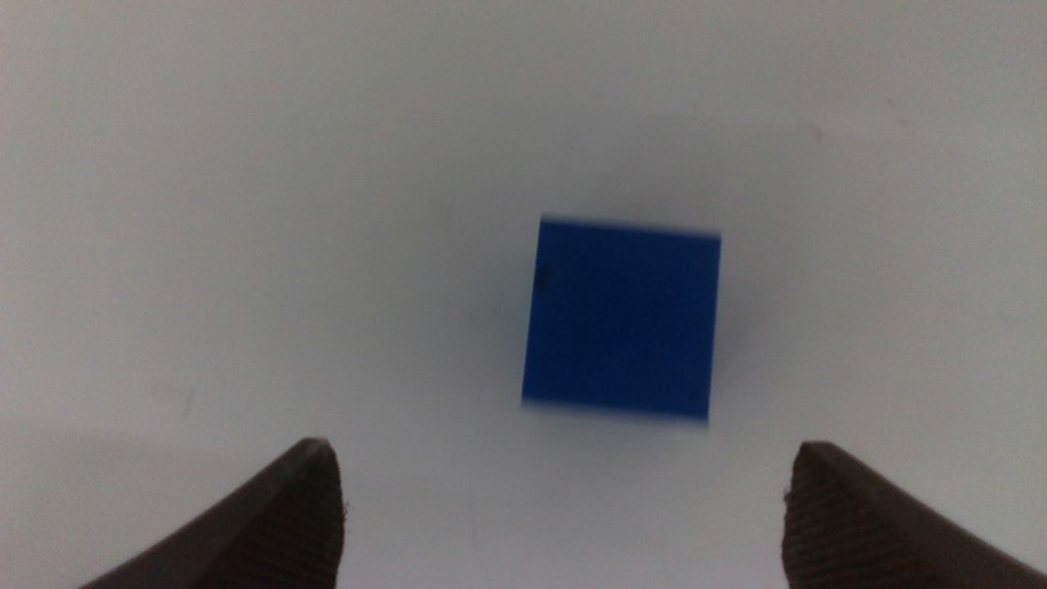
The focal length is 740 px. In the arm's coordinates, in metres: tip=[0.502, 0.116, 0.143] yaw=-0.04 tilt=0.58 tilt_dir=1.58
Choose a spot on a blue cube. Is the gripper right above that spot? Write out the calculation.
Blue cube: pixel (624, 296)
Where the gripper would land: (554, 483)
Offset right in the picture ≈ 0.019 m
Offset up in the picture ≈ 0.050 m
Picture right, in the arm's axes = (cos(yaw), sin(yaw)) = (cos(-0.04), sin(-0.04)) = (0.999, -0.040)
Picture up, in the arm's axes = (-sin(yaw), cos(yaw)) = (0.040, 0.999)
Move = offset right × picture right + offset up × picture up = 0.019 × (0.999, -0.040) + 0.050 × (0.040, 0.999) = (0.021, 0.049) m
Goal = tip + move = (0.502, 0.116) + (0.021, 0.049) = (0.523, 0.165) m
Distance to move = √(0.021² + 0.049²) = 0.053 m
Lined up (within 0.02 m)? 0.053 ≥ 0.02, so no
